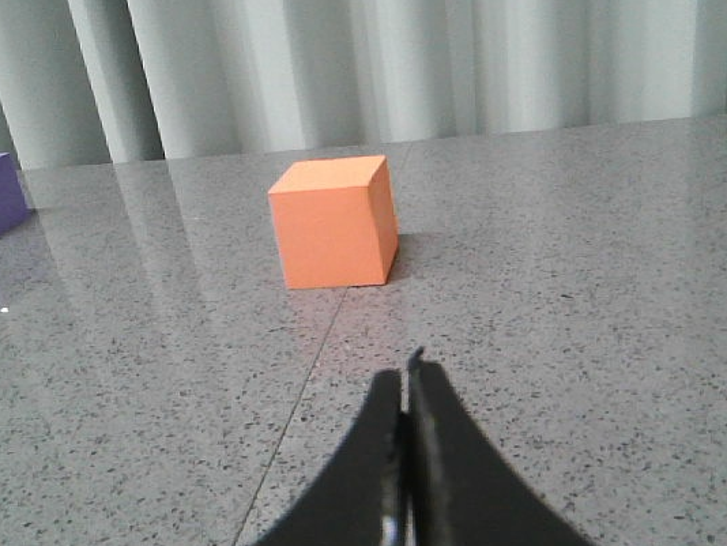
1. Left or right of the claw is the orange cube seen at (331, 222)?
left
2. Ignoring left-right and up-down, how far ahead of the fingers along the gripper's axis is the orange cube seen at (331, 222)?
26.3 cm
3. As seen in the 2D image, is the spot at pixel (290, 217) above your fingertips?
yes
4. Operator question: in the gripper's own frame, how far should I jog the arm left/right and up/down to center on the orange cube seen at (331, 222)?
left 4.3 cm, down 5.9 cm
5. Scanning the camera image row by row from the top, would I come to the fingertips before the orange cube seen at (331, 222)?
no
